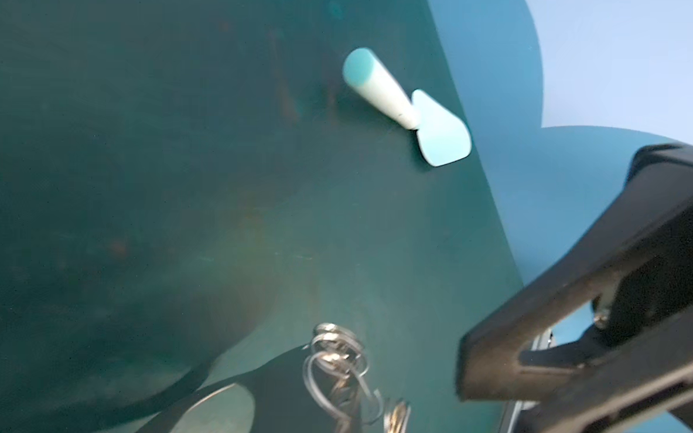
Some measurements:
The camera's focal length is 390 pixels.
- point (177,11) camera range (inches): 8.3
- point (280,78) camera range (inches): 10.0
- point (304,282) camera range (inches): 8.7
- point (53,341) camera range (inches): 5.2
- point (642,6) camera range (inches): 17.3
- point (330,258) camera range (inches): 9.6
